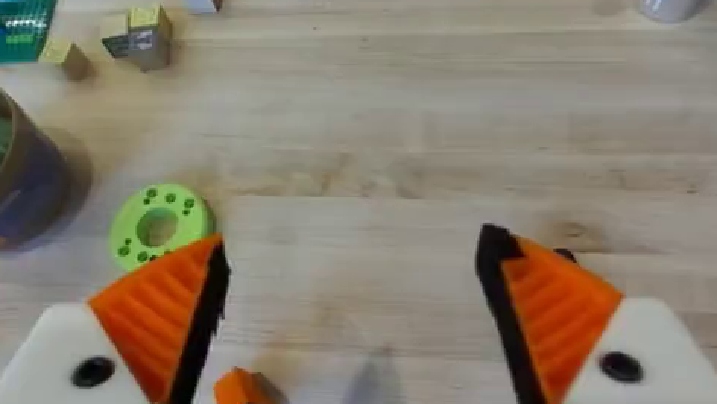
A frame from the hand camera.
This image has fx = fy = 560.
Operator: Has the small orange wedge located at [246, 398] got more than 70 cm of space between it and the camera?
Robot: Nope
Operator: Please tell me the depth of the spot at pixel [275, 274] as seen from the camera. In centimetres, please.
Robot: About 48.5 cm
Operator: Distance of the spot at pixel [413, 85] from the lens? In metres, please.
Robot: About 0.559 m
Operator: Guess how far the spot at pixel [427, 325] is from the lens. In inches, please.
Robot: About 17.9 in
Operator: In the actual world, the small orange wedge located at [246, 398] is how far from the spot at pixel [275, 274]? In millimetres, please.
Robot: About 130 mm
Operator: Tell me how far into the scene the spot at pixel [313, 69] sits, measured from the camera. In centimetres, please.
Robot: About 58.0 cm
